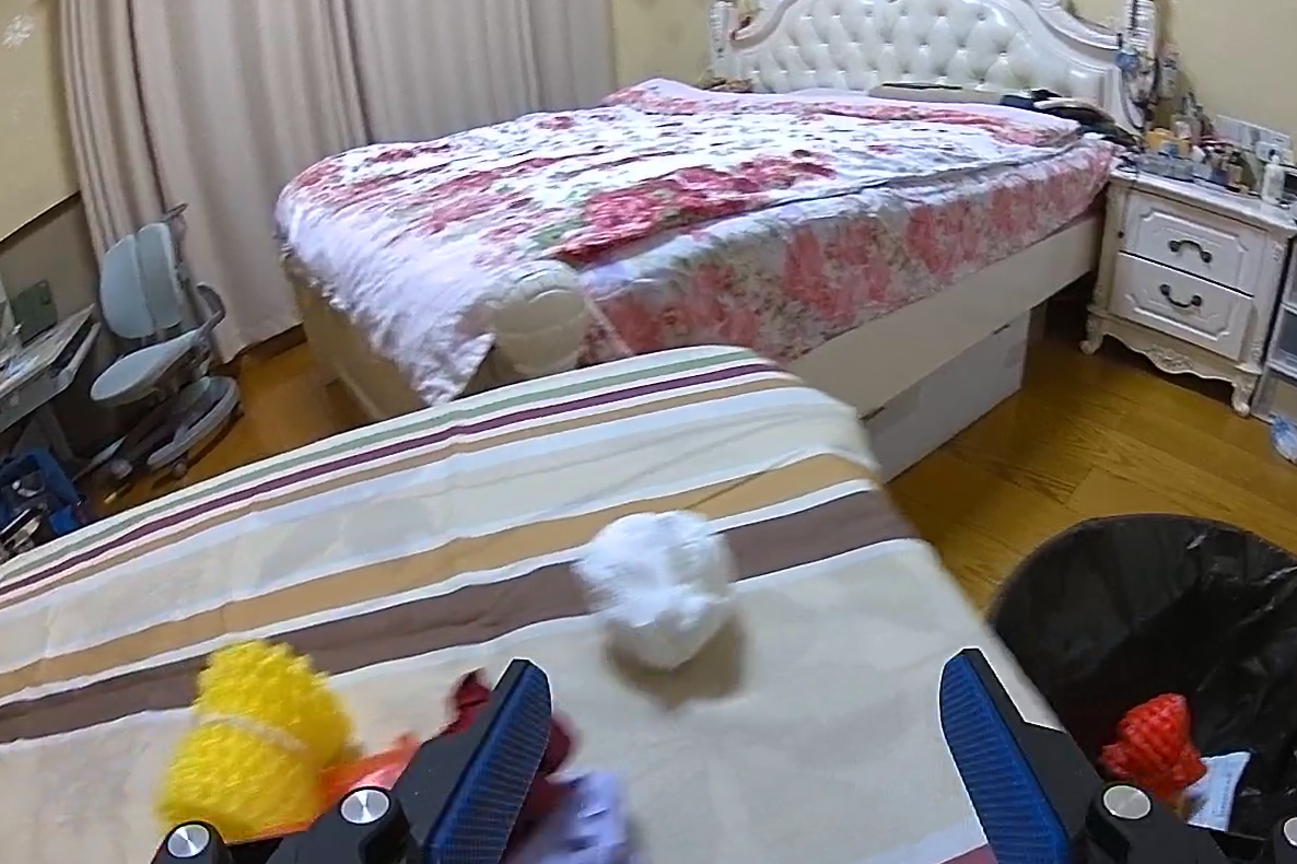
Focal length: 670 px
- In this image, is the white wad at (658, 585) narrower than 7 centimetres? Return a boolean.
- True
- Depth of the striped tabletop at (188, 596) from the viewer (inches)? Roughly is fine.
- 10 inches.
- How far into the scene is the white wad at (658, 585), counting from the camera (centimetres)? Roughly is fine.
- 20 centimetres.
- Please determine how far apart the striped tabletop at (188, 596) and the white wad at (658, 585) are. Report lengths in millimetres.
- 256 millimetres.
